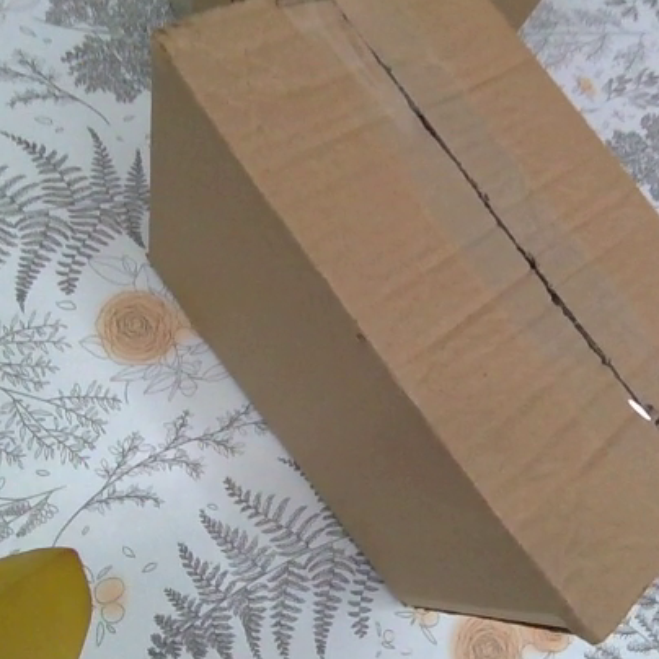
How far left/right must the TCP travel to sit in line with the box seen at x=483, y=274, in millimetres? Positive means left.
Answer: -28
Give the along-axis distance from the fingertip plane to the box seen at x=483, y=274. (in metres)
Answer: 0.130
